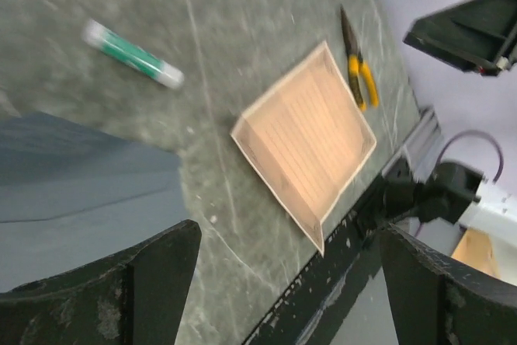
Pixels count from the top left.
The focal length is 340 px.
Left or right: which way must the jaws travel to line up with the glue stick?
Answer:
left
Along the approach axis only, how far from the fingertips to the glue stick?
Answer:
about 0.186 m
